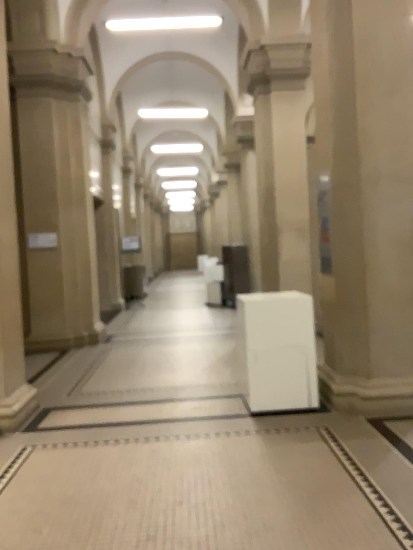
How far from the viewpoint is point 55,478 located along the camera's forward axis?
3434mm

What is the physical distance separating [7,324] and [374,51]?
3938 mm

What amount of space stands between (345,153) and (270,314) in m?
1.53

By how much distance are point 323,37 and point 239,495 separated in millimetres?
3807

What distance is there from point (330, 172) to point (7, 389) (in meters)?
3.45

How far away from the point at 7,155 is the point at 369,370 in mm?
3663

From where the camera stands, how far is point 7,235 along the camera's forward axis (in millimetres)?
4528

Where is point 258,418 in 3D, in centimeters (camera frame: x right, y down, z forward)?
(44, 120, 441)

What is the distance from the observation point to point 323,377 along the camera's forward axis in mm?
4747

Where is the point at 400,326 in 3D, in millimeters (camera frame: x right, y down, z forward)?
(1668, 444, 4478)

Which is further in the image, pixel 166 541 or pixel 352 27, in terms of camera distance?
pixel 352 27

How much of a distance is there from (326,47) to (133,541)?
4103 mm

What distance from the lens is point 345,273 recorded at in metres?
4.52

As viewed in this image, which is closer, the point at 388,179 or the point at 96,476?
the point at 96,476

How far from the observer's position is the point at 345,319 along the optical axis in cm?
459

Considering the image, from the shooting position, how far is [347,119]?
14.6 feet

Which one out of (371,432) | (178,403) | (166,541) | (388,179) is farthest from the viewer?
(178,403)

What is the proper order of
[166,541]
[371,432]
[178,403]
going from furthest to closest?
[178,403] → [371,432] → [166,541]

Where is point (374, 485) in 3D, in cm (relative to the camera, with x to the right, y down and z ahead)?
(100, 125, 312)

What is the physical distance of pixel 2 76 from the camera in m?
4.51

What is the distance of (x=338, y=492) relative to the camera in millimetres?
3058

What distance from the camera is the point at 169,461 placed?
3.62 m
